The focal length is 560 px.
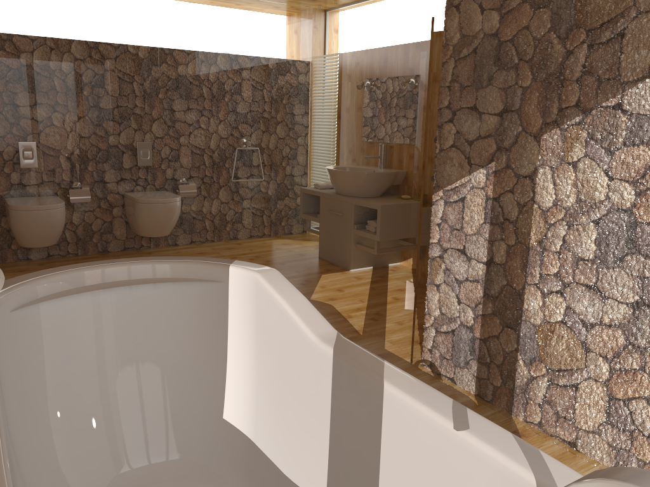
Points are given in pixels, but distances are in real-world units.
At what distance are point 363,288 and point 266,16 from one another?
9.17ft

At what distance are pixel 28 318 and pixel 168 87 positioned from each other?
3632mm

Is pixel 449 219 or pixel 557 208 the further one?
pixel 449 219

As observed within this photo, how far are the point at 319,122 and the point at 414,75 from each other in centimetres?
139

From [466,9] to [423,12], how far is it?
0.93 metres

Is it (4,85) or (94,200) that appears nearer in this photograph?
(4,85)

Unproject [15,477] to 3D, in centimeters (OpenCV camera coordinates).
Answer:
(-67, 51, 122)

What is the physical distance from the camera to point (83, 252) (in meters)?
4.67

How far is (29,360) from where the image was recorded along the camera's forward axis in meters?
1.54

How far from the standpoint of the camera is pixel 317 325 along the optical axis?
1510mm

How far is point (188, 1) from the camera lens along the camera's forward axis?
475 centimetres

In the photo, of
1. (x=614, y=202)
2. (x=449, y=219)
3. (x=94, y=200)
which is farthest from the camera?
(x=94, y=200)

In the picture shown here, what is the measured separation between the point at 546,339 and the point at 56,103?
396cm

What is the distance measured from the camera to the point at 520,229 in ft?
6.97

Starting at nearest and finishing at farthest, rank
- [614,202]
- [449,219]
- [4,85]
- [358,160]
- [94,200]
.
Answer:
[614,202], [449,219], [4,85], [94,200], [358,160]

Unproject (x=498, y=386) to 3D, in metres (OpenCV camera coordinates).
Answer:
(0.70, 0.58, 2.28)

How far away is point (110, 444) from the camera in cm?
171

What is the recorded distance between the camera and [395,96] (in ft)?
14.8

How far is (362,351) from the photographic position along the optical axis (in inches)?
54.4

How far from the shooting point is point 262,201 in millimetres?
5486

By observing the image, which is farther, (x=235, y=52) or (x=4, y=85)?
(x=235, y=52)

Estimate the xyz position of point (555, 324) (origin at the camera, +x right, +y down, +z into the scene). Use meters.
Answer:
(0.83, 0.29, 2.03)

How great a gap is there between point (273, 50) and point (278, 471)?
14.5 ft
